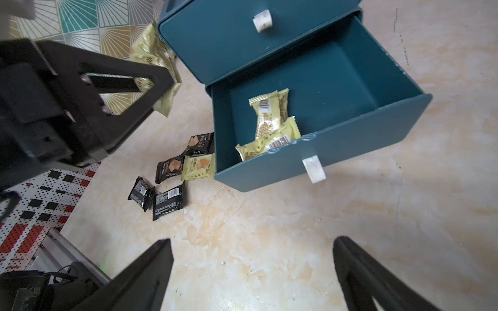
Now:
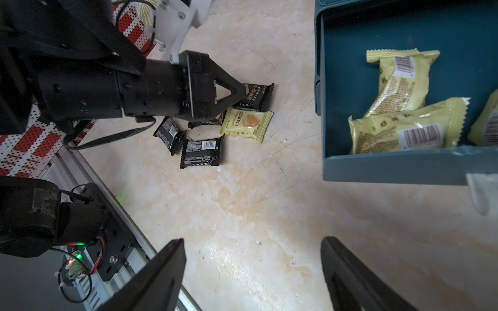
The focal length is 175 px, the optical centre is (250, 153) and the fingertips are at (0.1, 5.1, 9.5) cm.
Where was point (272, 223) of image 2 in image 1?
[231, 242]
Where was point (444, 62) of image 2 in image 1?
[297, 93]
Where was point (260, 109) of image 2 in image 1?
[208, 152]
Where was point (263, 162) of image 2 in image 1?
[218, 193]
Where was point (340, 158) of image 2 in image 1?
[228, 170]
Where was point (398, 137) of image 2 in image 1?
[267, 149]
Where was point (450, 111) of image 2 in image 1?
[289, 125]
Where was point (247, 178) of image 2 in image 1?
[208, 211]
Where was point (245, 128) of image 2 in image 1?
[199, 170]
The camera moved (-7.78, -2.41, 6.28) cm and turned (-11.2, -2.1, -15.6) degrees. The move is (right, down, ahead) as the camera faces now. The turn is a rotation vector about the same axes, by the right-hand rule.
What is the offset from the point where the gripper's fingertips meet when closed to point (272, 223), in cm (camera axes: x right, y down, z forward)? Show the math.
Match in image 1: (231, 242)
Lens distortion: small
With the camera's turn undone = (231, 242) rotated by (11.2, 2.1, 15.6) degrees = (221, 196)
Shift in x = 221 - 272 = -51 px
Pixels from centre = 221 - 250 = -29 px
Depth = (focal length * move right - pixels from centre * move ahead) / shift = (175 * (-7.78) - (-29) * 6.28) / (-51) = (-1361.5 - (-182.12)) / (-51) = -1179.38 / (-51) = 23.1 cm
Right of the camera: about 3.0 cm
Down from the camera: about 8.7 cm
From the fingertips = (right, down, depth) - fingertips = (3.0, 8.7, 23.1) - (0.1, 5.1, 9.5) = (2.9, 3.6, 13.6) cm
Between the fingers? no
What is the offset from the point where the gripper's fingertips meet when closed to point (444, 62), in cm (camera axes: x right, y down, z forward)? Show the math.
Match in image 1: (297, 93)
Lens distortion: small
With the camera's turn undone = (297, 93) rotated by (11.2, 2.1, 15.6) degrees = (329, 69)
Shift in x = 329 - 444 = -115 px
Pixels from centre = 329 - 250 = 79 px
Depth = (focal length * move right - pixels from centre * move ahead) / shift = (175 * (-7.78) - 79 * 6.28) / (-115) = (-1361.5 - 496.12) / (-115) = -1857.62 / (-115) = 16.2 cm
Right of the camera: about 18.1 cm
Down from the camera: about -7.9 cm
From the fingertips = (right, down, depth) - fingertips = (18.1, -7.9, 16.2) - (0.1, 5.1, 9.5) = (18.0, -13.0, 6.7) cm
Between the fingers? no
